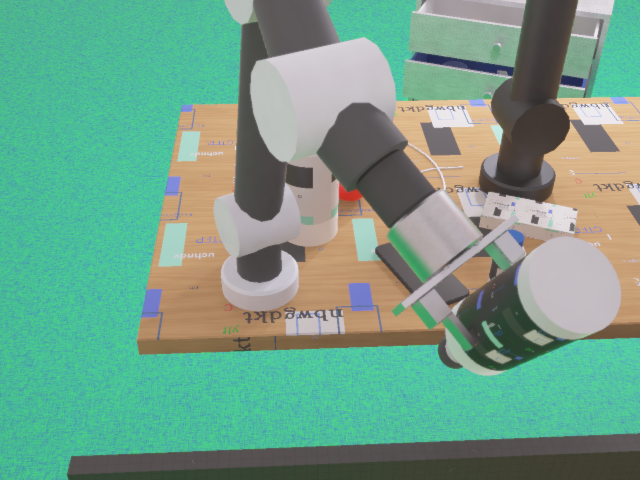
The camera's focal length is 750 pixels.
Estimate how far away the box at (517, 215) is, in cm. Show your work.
True span ≈ 13.6 cm
Edges: (483, 209), (574, 227)
Apparent span = √((574 − 483)² + (227 − 209)²) = 93 px
Distance from the camera = focal length × true span ÷ apparent span = 750 × 13.6 ÷ 93 = 109.7 cm
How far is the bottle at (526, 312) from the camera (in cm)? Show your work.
True span ≈ 6.3 cm
Edges: (506, 269), (545, 353)
Apparent span = √((545 − 506)² + (353 − 269)²) = 93 px
Distance from the camera = focal length × true span ÷ apparent span = 750 × 6.3 ÷ 93 = 50.8 cm
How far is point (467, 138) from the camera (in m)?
1.381
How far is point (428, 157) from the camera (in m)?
1.320
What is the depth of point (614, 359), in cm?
211.6
